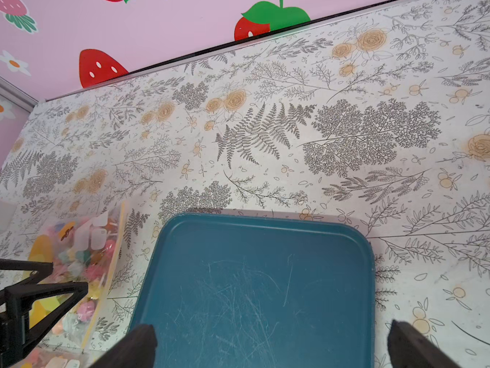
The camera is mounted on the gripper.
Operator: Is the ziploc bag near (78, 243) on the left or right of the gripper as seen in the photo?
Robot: Going by the photo, left.
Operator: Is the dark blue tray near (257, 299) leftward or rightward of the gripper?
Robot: It's left for the dark blue tray.
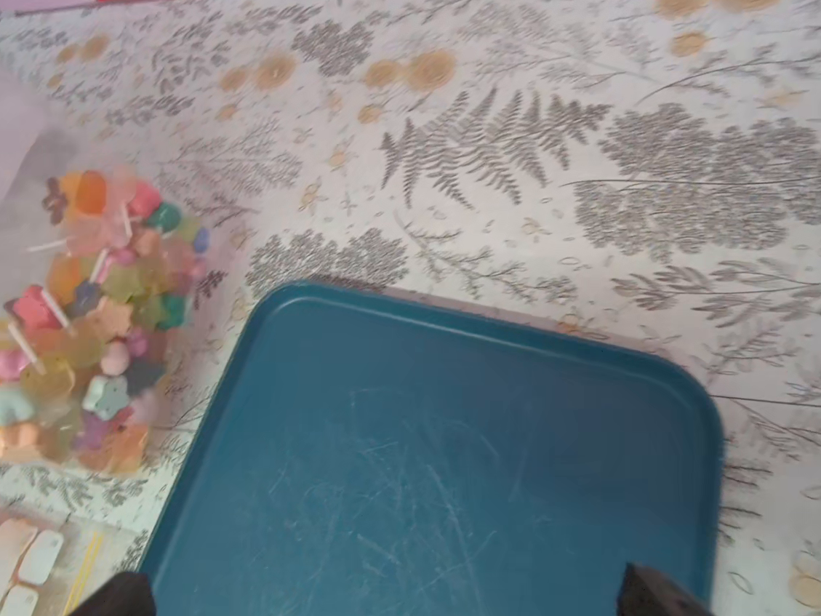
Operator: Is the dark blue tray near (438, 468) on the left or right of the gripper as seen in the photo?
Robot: Going by the photo, right.
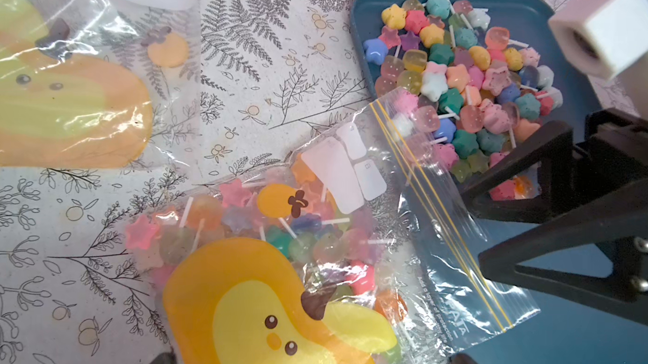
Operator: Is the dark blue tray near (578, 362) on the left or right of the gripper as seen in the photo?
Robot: Going by the photo, right.
